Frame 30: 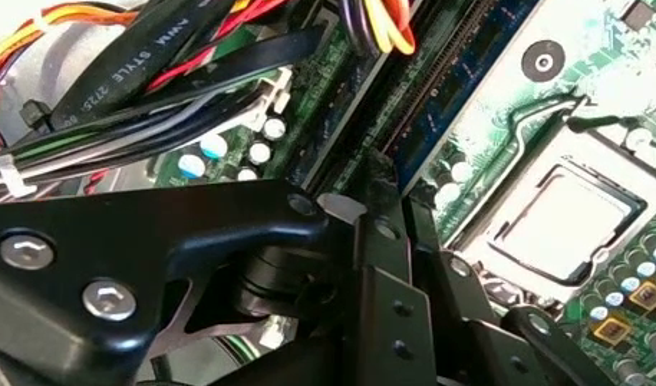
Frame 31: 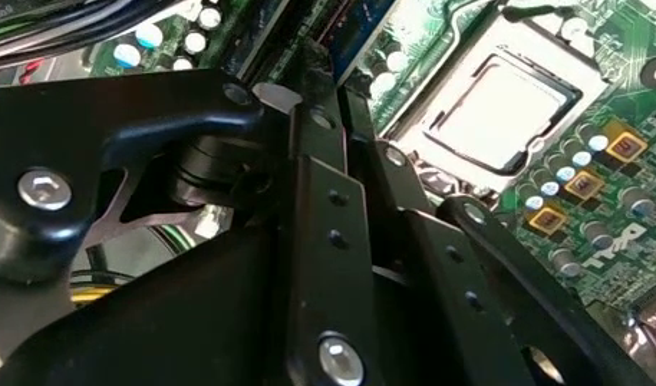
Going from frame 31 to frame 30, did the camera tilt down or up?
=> up
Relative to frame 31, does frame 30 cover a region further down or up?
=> up
